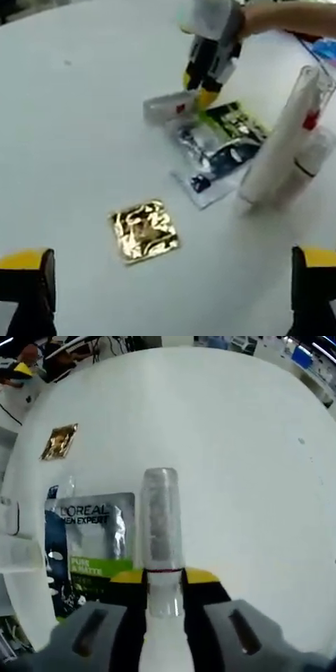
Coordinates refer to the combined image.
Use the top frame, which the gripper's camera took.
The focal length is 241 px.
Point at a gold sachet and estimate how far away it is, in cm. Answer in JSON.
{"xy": [145, 230], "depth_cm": 24.7}
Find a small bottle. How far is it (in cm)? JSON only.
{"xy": [169, 106], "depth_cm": 35.2}
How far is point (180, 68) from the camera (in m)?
0.49
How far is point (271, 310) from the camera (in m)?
0.19
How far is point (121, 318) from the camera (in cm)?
18.2
